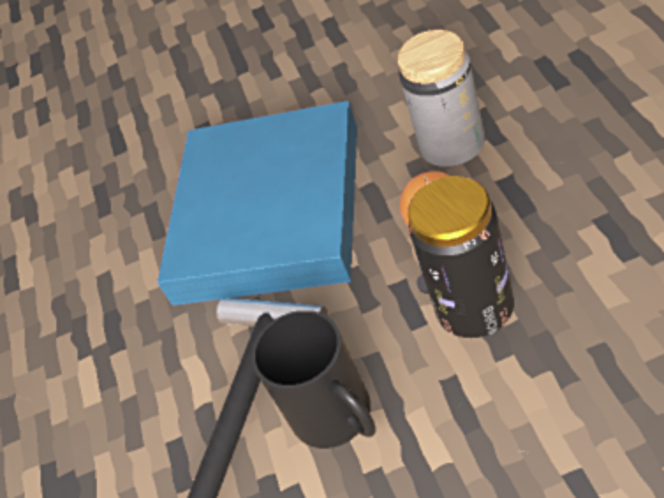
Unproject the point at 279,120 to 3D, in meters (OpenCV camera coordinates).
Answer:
(-0.061, -0.146, 1.055)

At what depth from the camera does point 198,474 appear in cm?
80.9

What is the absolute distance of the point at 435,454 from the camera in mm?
786

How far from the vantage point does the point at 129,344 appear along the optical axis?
960mm

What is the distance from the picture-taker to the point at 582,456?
0.751 meters

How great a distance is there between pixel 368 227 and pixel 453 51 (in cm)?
19.8

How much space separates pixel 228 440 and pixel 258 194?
0.283 m

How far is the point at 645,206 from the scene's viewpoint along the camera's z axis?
0.892 m

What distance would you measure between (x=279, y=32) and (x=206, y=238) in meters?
0.391

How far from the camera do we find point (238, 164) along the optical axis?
1.027m

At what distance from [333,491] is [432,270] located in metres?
0.209

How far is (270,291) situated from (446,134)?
9.50 inches

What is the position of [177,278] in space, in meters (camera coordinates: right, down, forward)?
(-0.159, 0.031, 0.941)

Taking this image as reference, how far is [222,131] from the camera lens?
107.1cm

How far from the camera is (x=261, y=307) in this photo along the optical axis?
90.8 cm

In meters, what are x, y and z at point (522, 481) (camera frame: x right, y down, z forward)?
(0.154, 0.189, 0.751)

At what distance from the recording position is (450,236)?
741 millimetres
